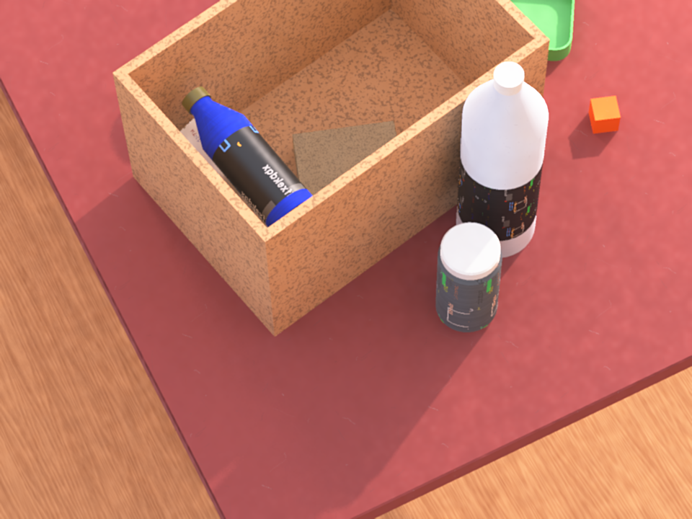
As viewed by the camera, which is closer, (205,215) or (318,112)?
(205,215)

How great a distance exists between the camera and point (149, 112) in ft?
7.750

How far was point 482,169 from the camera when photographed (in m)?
2.362

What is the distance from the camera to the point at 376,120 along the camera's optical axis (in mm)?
2606

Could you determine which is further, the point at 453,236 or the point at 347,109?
the point at 347,109

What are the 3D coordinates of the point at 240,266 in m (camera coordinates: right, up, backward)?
(-0.113, -0.007, -2.426)

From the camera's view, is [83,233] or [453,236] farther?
[83,233]

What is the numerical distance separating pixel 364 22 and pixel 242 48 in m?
0.206

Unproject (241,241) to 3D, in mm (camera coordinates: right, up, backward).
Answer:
(-108, 19, -2361)

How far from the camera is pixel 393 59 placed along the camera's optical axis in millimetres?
2644

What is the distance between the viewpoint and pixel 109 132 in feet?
8.555

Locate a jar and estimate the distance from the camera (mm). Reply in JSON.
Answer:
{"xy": [468, 277], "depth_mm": 2366}

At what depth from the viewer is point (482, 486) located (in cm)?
333.6

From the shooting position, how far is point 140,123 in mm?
2416

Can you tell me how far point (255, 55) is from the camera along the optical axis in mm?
2540

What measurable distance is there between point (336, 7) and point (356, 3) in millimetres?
36

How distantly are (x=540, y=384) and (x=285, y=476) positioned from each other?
0.294m

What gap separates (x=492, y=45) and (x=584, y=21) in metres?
0.212
